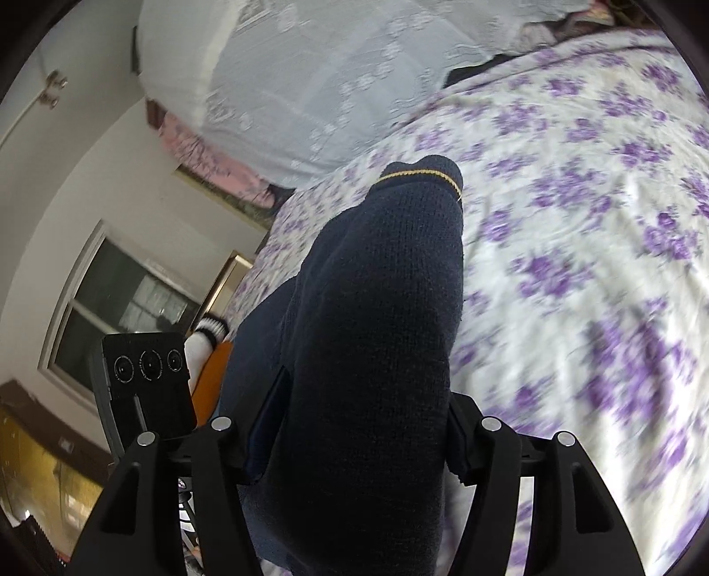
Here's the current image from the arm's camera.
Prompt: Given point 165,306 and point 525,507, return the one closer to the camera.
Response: point 525,507

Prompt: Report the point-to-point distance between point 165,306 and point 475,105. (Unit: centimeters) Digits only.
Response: 189.0

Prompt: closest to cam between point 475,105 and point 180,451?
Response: point 180,451

